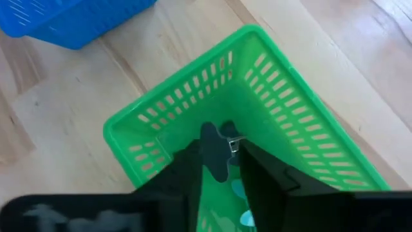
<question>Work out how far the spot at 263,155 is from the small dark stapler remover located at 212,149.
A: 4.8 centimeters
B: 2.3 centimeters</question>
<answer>A: 4.8 centimeters</answer>
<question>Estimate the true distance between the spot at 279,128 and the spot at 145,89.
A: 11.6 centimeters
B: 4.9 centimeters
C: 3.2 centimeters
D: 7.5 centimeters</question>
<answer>A: 11.6 centimeters</answer>
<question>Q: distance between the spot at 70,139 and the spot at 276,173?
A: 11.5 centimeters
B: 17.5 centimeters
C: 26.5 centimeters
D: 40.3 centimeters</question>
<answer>B: 17.5 centimeters</answer>
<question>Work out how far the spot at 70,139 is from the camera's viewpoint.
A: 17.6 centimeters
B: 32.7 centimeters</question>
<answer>A: 17.6 centimeters</answer>
